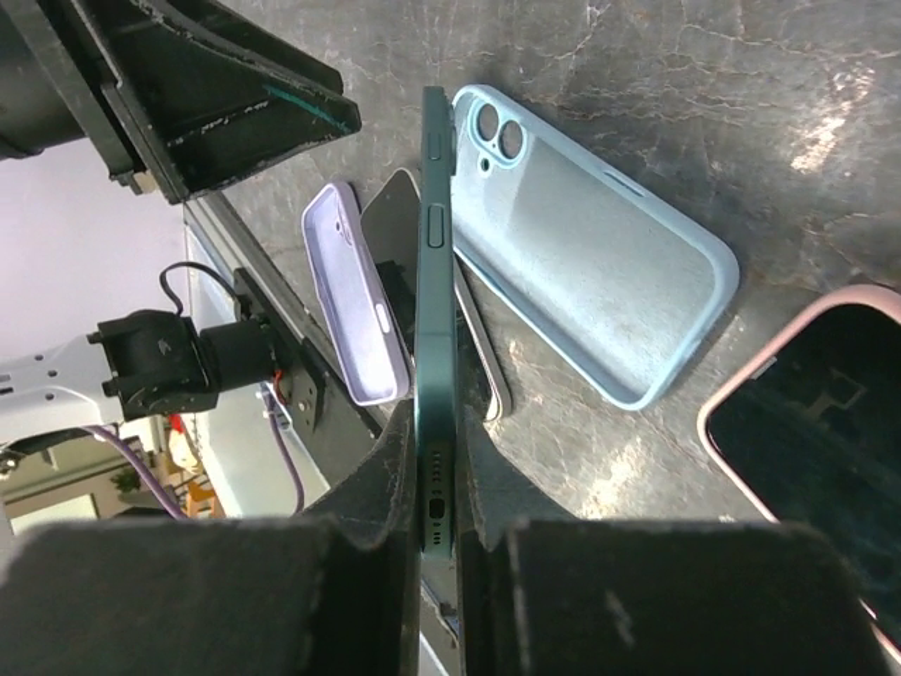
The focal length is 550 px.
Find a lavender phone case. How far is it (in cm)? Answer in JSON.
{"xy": [348, 288], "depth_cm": 39.2}
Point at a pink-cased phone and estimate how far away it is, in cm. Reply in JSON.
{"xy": [880, 299], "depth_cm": 14.3}
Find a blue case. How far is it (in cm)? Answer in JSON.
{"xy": [611, 273], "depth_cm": 21.8}
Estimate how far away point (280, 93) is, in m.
0.225
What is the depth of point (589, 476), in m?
0.256
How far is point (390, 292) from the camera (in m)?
0.339
